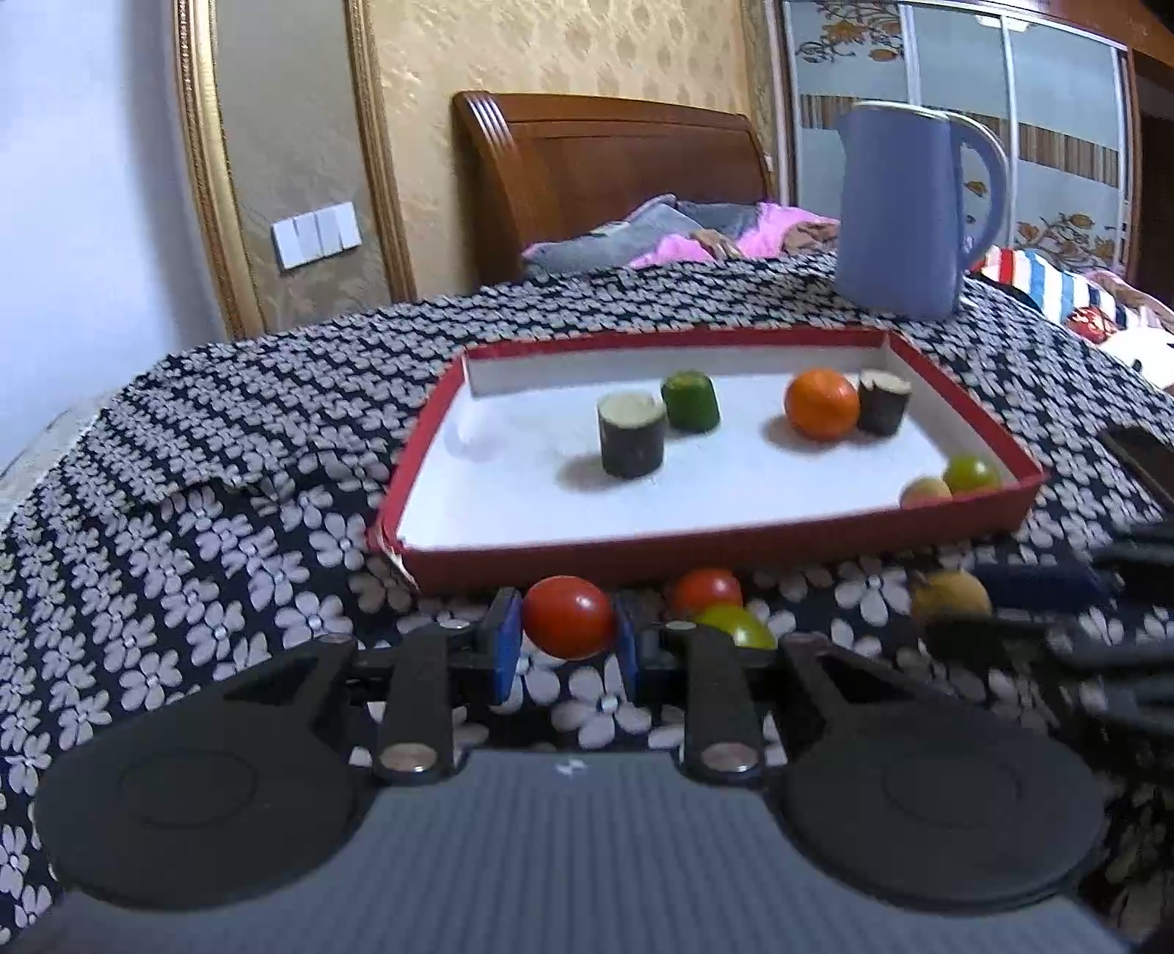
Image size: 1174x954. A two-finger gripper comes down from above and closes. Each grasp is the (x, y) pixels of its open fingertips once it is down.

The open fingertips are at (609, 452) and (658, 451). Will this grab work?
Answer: No

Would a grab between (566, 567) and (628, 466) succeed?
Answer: No

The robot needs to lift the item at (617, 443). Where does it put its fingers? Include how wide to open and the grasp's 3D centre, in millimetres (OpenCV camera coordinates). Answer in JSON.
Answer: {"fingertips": [[582, 454], [685, 450]], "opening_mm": 54, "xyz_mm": [34, -9, 288]}

